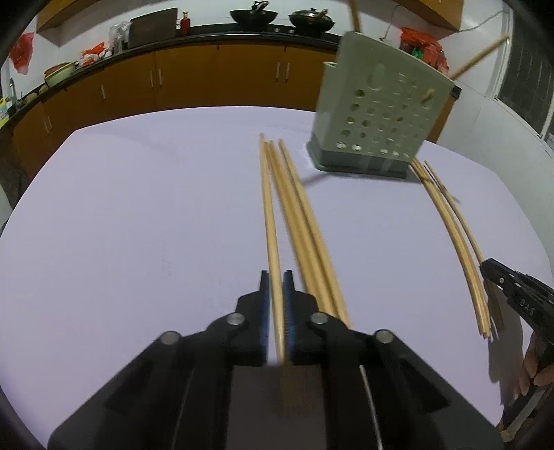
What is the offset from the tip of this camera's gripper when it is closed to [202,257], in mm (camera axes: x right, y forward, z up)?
(-49, 6, 14)

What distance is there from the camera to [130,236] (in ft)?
0.450

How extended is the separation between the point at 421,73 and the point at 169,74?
131.6cm

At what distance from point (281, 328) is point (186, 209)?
0.376 feet

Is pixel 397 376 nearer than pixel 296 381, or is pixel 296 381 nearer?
pixel 397 376

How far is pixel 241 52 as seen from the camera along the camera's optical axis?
0.885 m

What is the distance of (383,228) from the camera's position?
0.566 ft

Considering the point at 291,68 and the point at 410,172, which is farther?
the point at 291,68

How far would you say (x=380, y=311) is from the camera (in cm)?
12.4

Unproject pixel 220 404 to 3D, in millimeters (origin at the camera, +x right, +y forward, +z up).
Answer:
(-15, 41, -48)

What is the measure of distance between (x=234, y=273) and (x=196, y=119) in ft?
0.802

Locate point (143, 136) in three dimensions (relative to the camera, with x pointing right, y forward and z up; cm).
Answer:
(-18.2, 23.0, 12.3)

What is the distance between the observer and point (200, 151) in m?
0.213

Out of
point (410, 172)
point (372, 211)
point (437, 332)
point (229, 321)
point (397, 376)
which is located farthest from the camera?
point (410, 172)

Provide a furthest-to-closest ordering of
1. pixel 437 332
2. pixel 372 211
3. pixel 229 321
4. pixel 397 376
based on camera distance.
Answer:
pixel 372 211 > pixel 437 332 > pixel 229 321 > pixel 397 376

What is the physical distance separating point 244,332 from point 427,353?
0.133m

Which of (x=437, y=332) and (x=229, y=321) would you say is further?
(x=437, y=332)

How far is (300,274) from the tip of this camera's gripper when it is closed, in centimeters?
1.7

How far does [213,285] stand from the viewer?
125mm

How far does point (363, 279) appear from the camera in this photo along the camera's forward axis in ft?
0.455

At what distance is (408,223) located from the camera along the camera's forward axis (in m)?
0.182

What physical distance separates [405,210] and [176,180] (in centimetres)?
23.1

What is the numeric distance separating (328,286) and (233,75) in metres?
1.290

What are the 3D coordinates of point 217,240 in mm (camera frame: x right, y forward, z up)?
(-41, 146, -10)

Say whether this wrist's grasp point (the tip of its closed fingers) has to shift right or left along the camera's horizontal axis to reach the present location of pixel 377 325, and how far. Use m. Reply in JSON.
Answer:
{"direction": "right", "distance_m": 0.066}

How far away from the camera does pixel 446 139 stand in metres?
1.373

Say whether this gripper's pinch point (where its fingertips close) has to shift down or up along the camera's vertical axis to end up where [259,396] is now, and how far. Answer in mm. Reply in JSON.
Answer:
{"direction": "down", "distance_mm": 51}
